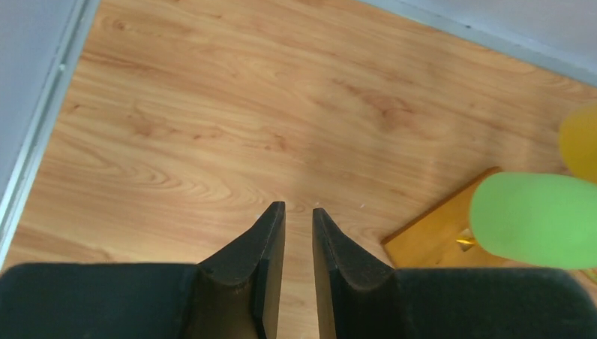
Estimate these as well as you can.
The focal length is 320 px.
depth reading for the point at 84,52 ... 17 inches
which farther the point at 217,261 vs the point at 301,48 ... the point at 301,48
estimated 3D distance, the point at 139,76 to the point at 7,28 ... 6 inches
